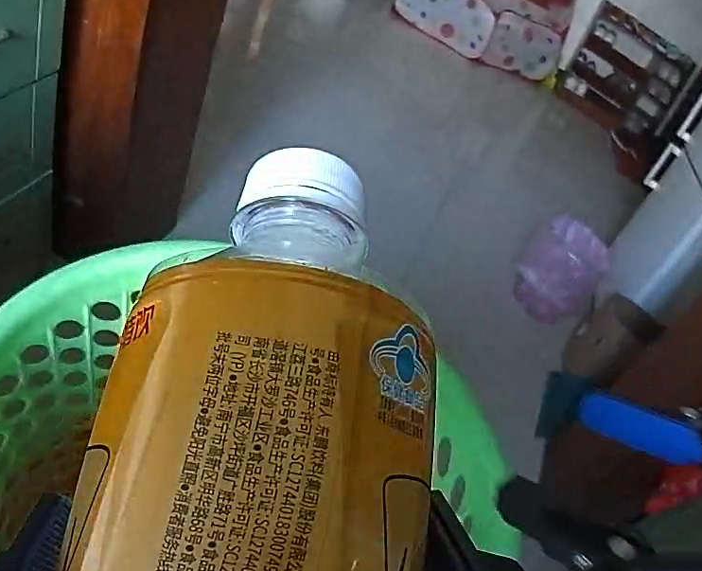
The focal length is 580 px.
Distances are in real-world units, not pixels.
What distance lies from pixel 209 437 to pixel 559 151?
122.66 inches

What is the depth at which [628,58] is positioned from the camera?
343.3 cm

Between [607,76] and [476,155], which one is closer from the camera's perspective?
[476,155]

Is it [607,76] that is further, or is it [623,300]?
[607,76]

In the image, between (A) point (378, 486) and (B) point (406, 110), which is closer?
(A) point (378, 486)

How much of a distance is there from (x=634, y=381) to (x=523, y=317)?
1.968 feet

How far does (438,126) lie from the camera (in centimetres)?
248.0

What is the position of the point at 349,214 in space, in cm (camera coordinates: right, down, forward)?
(0.0, -1.7, 14.1)

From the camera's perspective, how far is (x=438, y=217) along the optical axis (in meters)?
1.927

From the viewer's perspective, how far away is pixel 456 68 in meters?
3.209

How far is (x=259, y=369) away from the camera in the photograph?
9.4 cm

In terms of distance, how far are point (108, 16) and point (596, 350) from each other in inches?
54.92

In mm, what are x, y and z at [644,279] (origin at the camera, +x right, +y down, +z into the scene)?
(875, -38, 1574)

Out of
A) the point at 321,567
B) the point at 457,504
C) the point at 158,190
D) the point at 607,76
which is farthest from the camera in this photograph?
the point at 607,76

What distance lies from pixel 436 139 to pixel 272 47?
84.8 centimetres

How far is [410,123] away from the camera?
238.7 cm

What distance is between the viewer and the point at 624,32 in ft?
11.047

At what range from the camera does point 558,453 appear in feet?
4.253

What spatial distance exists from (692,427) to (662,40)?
4.047 metres

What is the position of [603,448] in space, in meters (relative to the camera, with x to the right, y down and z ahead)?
(0.545, 0.322, 1.120)

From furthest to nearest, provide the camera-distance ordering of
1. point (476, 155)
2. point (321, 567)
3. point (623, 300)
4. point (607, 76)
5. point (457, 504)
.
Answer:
point (607, 76), point (476, 155), point (623, 300), point (457, 504), point (321, 567)

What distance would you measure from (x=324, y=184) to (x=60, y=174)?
3.512ft

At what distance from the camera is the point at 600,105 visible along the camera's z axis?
363.9 centimetres
